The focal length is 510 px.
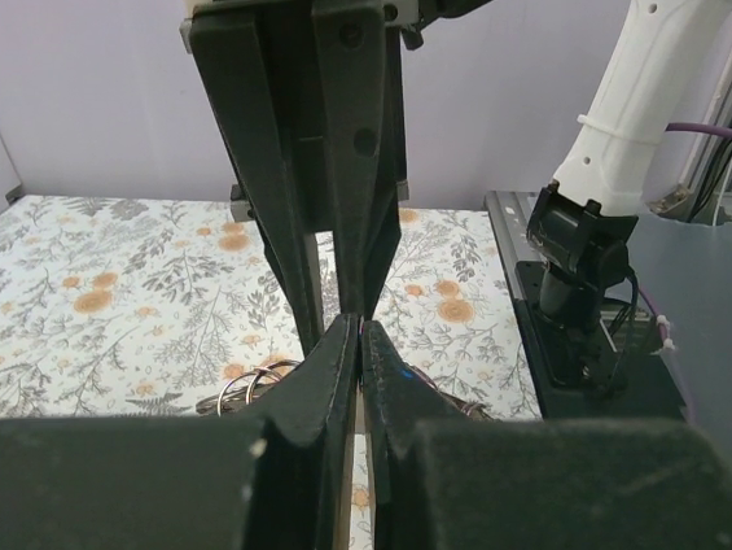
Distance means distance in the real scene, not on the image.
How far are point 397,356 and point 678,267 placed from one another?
650 mm

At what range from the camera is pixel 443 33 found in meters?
0.66

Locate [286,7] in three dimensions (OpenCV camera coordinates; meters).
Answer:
(-0.024, -0.082, 0.153)

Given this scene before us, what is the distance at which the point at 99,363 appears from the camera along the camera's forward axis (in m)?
0.49

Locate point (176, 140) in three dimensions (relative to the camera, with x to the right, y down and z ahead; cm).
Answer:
(-28.2, -20.0, 75.1)

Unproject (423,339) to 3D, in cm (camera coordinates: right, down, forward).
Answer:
(5.8, 6.5, 52.2)

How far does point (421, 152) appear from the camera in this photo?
0.75m

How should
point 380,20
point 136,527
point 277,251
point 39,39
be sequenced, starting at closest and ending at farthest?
point 136,527 → point 380,20 → point 277,251 → point 39,39

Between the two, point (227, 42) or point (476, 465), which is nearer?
point (476, 465)

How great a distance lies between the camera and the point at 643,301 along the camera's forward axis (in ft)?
1.88

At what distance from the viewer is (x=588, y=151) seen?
1.397 ft

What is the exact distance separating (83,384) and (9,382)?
0.234 feet

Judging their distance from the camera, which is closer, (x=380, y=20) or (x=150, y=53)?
(x=380, y=20)

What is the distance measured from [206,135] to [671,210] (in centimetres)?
69.0

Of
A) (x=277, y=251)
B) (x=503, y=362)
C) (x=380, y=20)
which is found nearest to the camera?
(x=380, y=20)

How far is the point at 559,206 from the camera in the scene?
0.46 m

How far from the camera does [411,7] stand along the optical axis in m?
0.17

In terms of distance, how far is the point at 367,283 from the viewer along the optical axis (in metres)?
0.18

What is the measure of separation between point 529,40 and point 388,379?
681 mm

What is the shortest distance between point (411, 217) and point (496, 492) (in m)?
0.71

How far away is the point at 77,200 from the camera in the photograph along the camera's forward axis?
2.513 ft

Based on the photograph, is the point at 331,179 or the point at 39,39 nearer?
the point at 331,179

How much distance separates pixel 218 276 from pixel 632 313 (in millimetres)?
458
